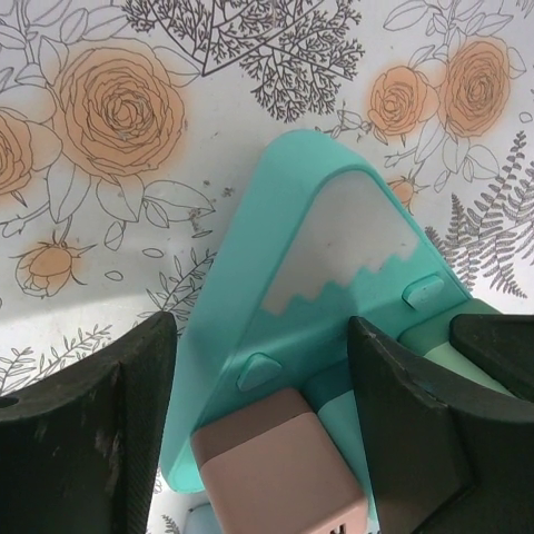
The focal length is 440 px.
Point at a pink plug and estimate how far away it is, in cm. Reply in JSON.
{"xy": [276, 467], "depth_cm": 13.2}
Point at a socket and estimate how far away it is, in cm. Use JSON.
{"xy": [270, 223], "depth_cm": 12.7}
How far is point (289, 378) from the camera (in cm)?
15.0
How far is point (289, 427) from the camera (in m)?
0.141
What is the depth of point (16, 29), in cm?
11.8
